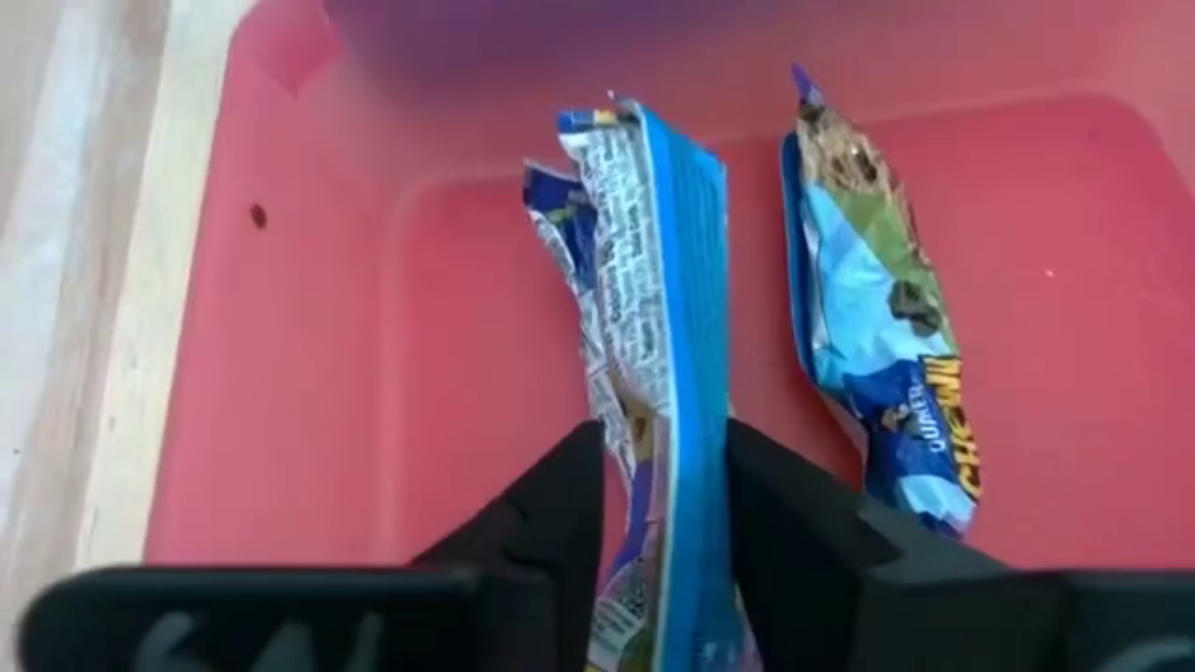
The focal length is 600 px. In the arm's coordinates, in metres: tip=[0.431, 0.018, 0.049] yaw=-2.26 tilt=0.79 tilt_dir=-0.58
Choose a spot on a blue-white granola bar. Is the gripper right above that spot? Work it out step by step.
Blue-white granola bar: pixel (656, 355)
Spot straight below the gripper: (659, 440)
Error right in the picture ≈ -0.001 m
Error up in the picture ≈ 0.009 m
Picture right, in the arm's axes = (cos(yaw), sin(yaw)) = (cos(-2.26), sin(-2.26)) = (-0.636, -0.772)
Picture up, in the arm's axes = (-sin(yaw), cos(yaw)) = (0.772, -0.636)
Move = error right × picture right + error up × picture up = -0.001 × (-0.636, -0.772) + 0.009 × (0.772, -0.636) = (0.008, -0.005) m
Target = tip + move = (0.431, 0.018) + (0.008, -0.005) = (0.439, 0.013) m
Distance to move = √(0.008² + (-0.005)²) = 0.009 m
Lined up (within 0.02 m)? 0.009 < 0.02, so yes
